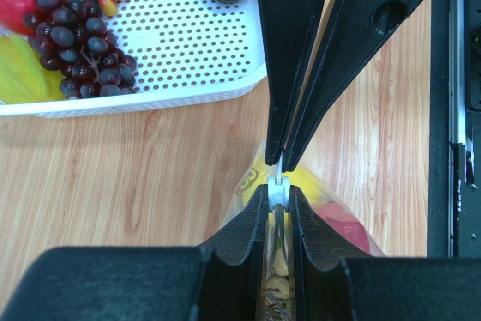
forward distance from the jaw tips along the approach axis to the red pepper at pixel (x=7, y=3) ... 25.1 centimetres.
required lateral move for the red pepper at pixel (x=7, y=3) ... Left.
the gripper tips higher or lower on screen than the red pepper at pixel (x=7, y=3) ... Lower.
